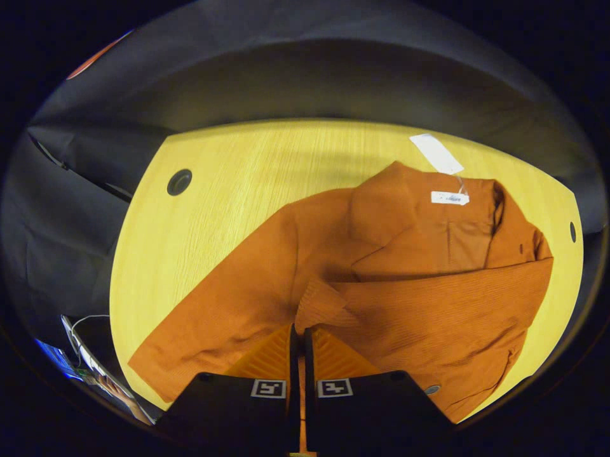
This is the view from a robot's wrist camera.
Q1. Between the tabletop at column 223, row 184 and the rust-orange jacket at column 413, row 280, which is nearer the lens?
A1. The rust-orange jacket

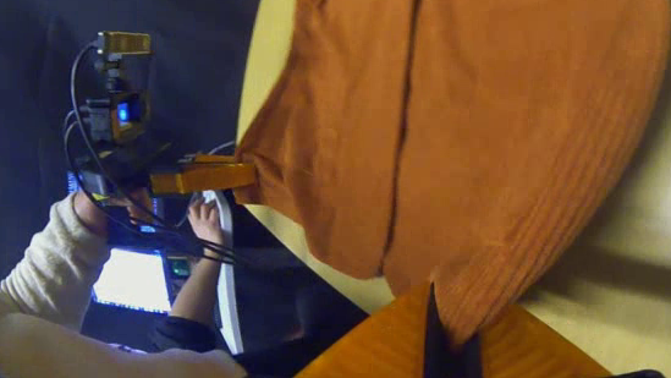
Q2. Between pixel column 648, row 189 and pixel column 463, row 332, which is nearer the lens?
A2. Pixel column 463, row 332

